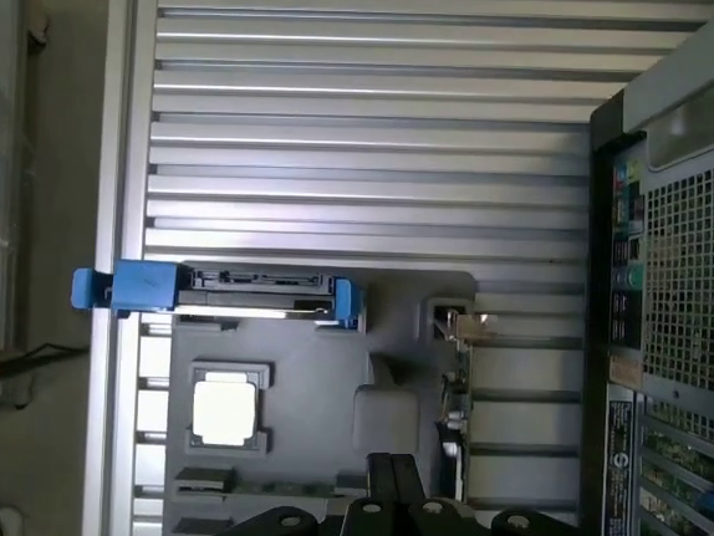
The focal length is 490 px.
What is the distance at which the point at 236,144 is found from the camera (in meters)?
0.37

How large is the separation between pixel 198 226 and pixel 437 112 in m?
0.20

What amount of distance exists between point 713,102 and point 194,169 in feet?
1.10

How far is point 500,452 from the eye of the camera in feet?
1.17

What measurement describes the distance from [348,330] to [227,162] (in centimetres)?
15.6

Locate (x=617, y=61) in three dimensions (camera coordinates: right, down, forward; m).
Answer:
(0.196, -0.155, 0.371)

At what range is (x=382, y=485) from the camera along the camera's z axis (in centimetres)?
11.8

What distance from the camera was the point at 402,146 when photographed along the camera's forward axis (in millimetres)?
369

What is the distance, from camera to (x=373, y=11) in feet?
1.23

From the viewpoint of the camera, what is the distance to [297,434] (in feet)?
1.14

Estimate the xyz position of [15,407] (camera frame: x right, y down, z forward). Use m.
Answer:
(-0.839, 0.342, 1.172)

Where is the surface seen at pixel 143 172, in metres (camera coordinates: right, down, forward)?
(-0.161, -0.072, 0.367)

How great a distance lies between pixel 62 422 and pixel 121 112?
3.570 feet

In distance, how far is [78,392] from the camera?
1176 millimetres

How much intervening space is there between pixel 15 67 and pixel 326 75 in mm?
1099

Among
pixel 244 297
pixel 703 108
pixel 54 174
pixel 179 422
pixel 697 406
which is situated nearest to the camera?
pixel 244 297

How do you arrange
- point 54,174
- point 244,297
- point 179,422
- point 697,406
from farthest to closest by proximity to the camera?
point 54,174, point 179,422, point 697,406, point 244,297

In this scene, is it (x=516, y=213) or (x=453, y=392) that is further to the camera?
(x=516, y=213)

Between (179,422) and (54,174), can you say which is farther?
(54,174)

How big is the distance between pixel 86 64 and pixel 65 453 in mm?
972

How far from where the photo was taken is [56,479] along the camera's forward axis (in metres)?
1.17

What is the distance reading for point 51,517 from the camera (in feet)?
3.81

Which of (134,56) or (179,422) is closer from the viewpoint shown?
(179,422)
